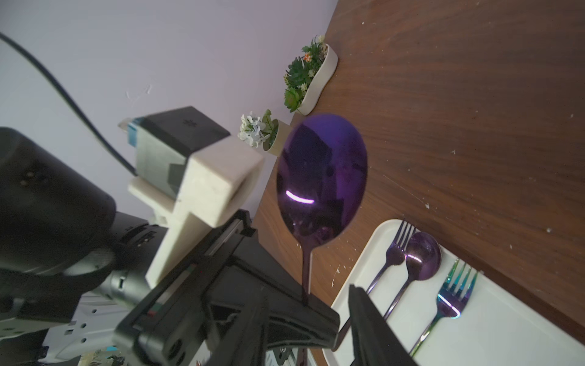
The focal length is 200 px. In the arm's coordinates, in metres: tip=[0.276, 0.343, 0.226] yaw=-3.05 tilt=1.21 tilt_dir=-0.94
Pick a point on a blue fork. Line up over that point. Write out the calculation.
Blue fork: pixel (452, 303)
Going straight down, the gripper lands at: (460, 299)
Error right in the picture ≈ -0.008 m
Error up in the picture ≈ -0.003 m
Picture right, in the arm's axes = (cos(yaw), sin(yaw)) = (cos(-3.05), sin(-3.05)) = (-0.996, -0.091)
Picture up, in the arm's axes = (-sin(yaw), cos(yaw)) = (0.091, -0.996)
Move = error right × picture right + error up × picture up = -0.008 × (-0.996, -0.091) + (-0.003) × (0.091, -0.996) = (0.008, 0.004) m
New position = tip + move = (0.276, 0.343) + (0.008, 0.004) = (0.284, 0.347) m
Distance to move = √(0.008² + 0.004²) = 0.009 m
Lined up already (within 0.02 m)? 0.009 < 0.02, so yes
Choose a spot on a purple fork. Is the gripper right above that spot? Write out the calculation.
Purple fork: pixel (395, 252)
Going straight down, the gripper lands at: (460, 299)
Error right in the picture ≈ -0.055 m
Error up in the picture ≈ 0.048 m
Picture right, in the arm's axes = (cos(yaw), sin(yaw)) = (cos(-3.05), sin(-3.05)) = (-0.996, -0.091)
Picture up, in the arm's axes = (-sin(yaw), cos(yaw)) = (0.091, -0.996)
Move = error right × picture right + error up × picture up = -0.055 × (-0.996, -0.091) + 0.048 × (0.091, -0.996) = (0.059, -0.043) m
New position = tip + move = (0.276, 0.343) + (0.059, -0.043) = (0.335, 0.300) m
Distance to move = √(0.059² + (-0.043)²) = 0.073 m
Lined up (within 0.02 m)? 0.073 ≥ 0.02, so no
